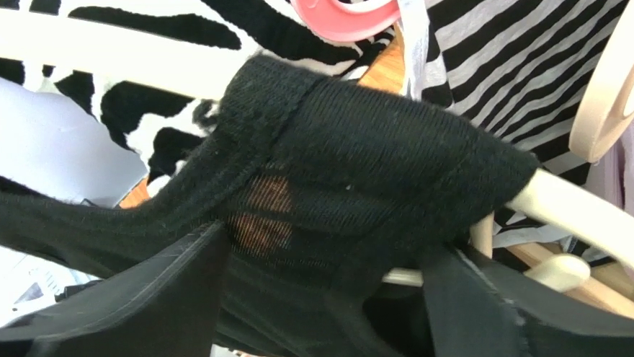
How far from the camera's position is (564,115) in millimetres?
454

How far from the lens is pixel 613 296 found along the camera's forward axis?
399 mm

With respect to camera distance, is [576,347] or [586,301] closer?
[576,347]

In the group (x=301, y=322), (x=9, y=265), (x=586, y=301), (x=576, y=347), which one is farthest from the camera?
(x=9, y=265)

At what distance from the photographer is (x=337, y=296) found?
14.8 centimetres

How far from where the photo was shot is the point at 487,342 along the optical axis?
0.284 ft

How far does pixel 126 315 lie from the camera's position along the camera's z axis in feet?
0.258

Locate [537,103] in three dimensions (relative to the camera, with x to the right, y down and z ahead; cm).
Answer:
(19.9, -6.8, 41.4)

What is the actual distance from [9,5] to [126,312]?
24.64 inches

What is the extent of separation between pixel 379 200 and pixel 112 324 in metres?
0.062

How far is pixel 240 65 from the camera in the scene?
0.095m

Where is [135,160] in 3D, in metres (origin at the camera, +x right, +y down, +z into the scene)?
(-0.300, -0.030, 0.773)

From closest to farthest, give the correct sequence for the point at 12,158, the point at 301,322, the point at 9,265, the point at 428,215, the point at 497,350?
the point at 497,350 → the point at 428,215 → the point at 301,322 → the point at 12,158 → the point at 9,265

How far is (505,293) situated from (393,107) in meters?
0.043

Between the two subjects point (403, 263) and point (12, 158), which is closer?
point (403, 263)

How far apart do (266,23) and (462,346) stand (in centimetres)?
54.3

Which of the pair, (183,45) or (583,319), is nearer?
(583,319)

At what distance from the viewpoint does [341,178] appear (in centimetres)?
10.6

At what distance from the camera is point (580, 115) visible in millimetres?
114

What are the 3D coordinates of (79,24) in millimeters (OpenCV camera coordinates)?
(-50, -32, 98)

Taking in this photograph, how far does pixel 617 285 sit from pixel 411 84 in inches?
12.72

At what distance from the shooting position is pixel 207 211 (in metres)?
0.132

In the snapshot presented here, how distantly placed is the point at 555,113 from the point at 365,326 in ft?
1.227
